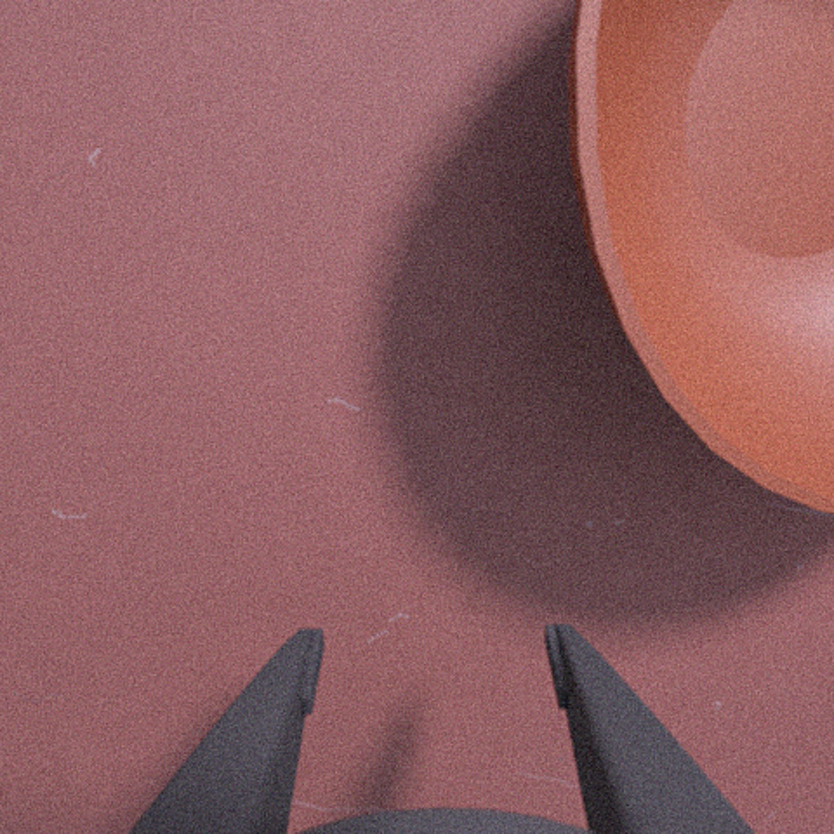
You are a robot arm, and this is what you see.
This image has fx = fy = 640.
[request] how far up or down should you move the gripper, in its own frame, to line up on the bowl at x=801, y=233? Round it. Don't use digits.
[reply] up by seven centimetres
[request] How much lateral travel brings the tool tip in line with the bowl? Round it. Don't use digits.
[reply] right by ten centimetres
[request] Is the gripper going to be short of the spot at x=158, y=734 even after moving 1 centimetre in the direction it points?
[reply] yes
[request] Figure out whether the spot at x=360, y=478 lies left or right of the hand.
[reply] left
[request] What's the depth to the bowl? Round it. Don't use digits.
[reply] seventeen centimetres
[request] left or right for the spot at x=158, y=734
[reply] left
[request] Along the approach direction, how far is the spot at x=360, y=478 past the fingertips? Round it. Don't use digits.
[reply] five centimetres
